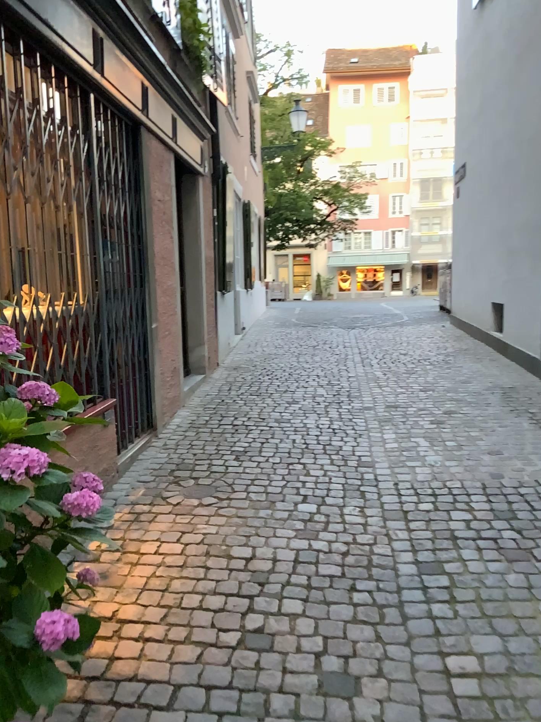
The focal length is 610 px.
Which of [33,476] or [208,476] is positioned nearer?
[33,476]

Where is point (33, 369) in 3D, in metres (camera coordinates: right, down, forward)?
(-1.04, 0.04, 2.68)

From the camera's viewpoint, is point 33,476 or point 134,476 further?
point 134,476

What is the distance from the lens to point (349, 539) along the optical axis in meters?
2.78

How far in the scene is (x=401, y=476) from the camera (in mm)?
3518

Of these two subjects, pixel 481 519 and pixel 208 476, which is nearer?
pixel 481 519

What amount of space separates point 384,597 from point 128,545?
1.12 metres

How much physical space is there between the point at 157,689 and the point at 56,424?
90 cm

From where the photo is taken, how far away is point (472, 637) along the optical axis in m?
2.08

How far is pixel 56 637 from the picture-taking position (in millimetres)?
1164

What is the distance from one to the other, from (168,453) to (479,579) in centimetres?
215

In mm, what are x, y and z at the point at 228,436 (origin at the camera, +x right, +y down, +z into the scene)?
(-297, 536, 4365)

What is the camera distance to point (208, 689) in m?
1.83

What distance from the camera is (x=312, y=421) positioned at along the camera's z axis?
15.4ft

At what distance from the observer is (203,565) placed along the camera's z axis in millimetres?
2543

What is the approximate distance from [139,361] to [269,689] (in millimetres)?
2647

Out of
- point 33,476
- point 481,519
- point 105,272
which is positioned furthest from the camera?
point 105,272

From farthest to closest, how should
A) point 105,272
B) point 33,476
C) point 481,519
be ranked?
1. point 105,272
2. point 481,519
3. point 33,476

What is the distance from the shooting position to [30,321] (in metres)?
2.65

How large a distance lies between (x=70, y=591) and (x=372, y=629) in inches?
43.4

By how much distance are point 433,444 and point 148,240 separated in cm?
236

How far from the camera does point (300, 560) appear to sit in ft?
8.54

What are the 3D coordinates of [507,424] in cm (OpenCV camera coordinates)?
(170, 46, 438)
